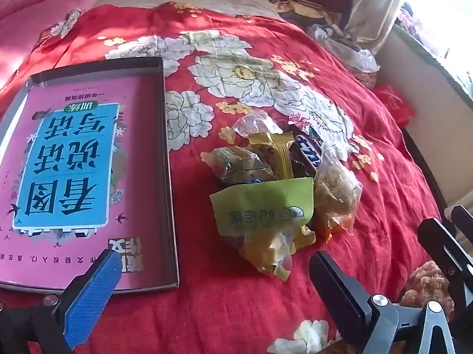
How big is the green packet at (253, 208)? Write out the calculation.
Physical span: about 7.6 cm
Endpoints: (214, 213), (312, 202)
Span in pixels = sqrt((312 - 214)^2 + (213 - 202)^2) = 99 px
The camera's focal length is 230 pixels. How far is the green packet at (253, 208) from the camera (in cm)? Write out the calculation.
Distance = focal length * physical span / span in pixels = 230 * 7.6 / 99 = 17.7 cm
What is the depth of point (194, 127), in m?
0.258
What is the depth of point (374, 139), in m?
0.330
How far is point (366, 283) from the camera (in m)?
0.189
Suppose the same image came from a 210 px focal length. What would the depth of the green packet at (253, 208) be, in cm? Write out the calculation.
Distance = focal length * physical span / span in pixels = 210 * 7.6 / 99 = 16.1 cm
